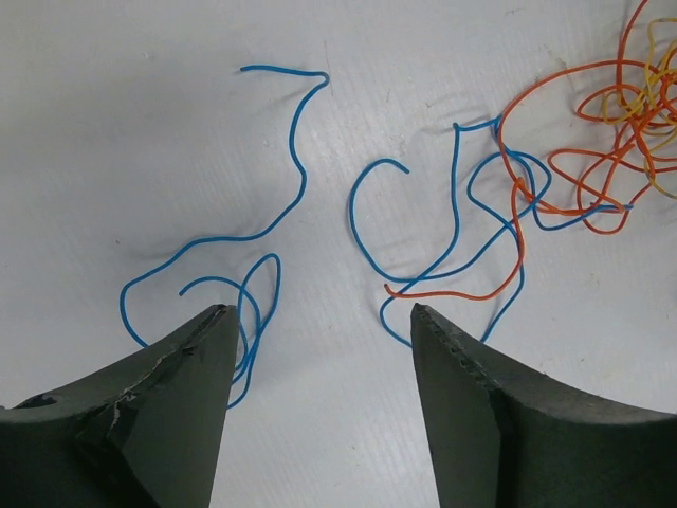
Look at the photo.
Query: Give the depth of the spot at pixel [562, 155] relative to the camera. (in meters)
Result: approximately 0.245 meters
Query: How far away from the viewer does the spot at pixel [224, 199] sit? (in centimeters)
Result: approximately 21.7 centimeters
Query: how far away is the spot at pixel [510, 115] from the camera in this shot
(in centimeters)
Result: approximately 23.5 centimeters
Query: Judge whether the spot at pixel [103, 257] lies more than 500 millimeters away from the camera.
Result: no
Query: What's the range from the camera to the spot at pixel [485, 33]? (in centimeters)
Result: approximately 22.4 centimeters
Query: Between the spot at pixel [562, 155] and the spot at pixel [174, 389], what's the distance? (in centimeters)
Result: approximately 23.1 centimeters
